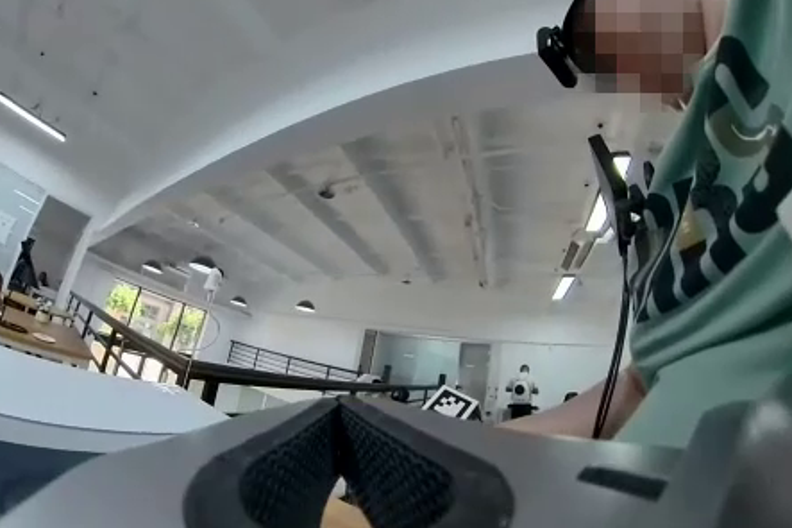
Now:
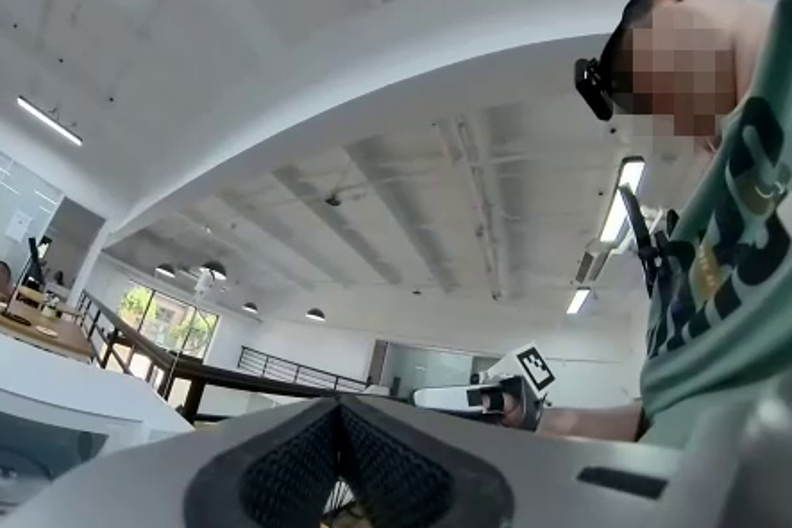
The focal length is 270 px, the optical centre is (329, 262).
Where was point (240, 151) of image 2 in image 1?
[242, 146]
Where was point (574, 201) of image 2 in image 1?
[561, 192]
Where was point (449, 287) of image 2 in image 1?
[437, 276]
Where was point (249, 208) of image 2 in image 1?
[237, 202]
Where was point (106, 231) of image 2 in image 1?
[91, 230]
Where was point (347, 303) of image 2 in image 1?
[337, 294]
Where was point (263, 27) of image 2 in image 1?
[257, 19]
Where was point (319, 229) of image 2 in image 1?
[309, 222]
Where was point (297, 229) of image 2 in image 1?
[286, 222]
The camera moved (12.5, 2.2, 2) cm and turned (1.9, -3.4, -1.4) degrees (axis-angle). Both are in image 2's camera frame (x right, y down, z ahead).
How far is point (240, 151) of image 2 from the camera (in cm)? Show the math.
Same point in image 1: (242, 146)
Lens distortion: too large to triangulate
Depth ~ 148.8 cm
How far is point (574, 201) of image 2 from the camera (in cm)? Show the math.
Same point in image 1: (561, 192)
Lens distortion: too large to triangulate
Depth ~ 253.3 cm
